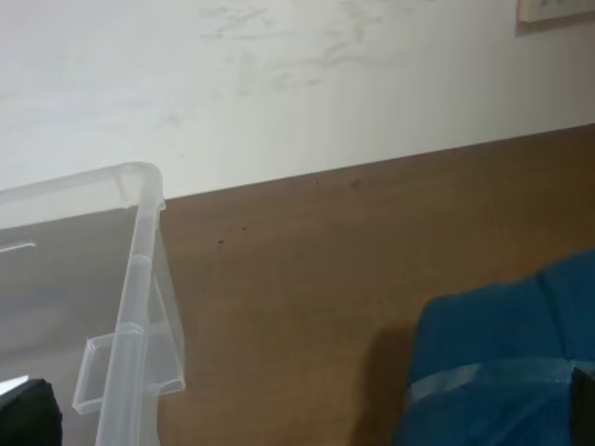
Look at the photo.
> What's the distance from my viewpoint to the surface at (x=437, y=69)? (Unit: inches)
23.3
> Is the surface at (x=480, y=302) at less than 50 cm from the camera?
Yes
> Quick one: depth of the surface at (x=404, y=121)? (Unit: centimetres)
62.0
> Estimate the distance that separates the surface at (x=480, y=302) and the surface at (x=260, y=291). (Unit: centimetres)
20.4
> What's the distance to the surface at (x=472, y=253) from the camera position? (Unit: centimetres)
43.3
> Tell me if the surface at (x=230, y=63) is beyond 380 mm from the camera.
Yes
